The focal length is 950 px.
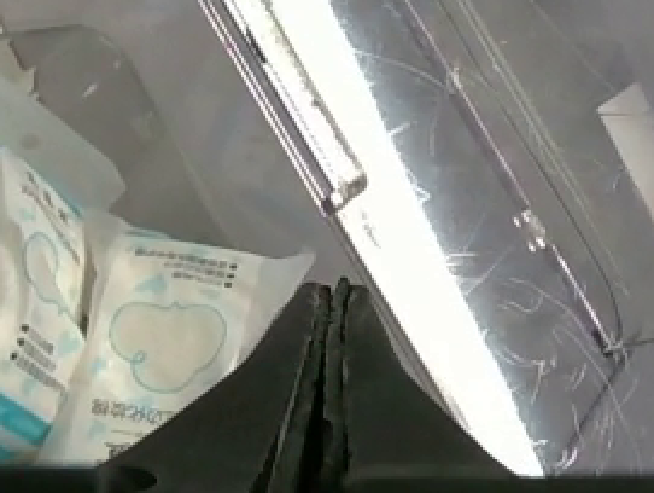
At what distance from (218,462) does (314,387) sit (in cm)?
2.3

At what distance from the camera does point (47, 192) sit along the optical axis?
39.9 cm

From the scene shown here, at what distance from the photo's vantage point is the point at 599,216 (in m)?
0.441

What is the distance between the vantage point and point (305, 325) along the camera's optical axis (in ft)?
0.409

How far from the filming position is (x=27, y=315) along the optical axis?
34.5 centimetres

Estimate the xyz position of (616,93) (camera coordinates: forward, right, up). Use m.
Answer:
(0.428, 0.134, 0.071)

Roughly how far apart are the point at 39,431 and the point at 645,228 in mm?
276

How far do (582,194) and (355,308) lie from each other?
33.3 cm

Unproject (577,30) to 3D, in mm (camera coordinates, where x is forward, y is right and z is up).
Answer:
(430, 117, 101)

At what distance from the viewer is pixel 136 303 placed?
39.1 cm

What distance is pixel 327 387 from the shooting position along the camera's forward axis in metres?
0.102

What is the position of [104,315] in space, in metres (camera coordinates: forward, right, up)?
(0.385, -0.089, -0.027)

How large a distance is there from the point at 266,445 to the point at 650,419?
0.403 m

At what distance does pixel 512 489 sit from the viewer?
3.4 centimetres

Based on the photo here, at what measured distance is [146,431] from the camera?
14.58 inches

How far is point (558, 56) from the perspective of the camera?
0.436m
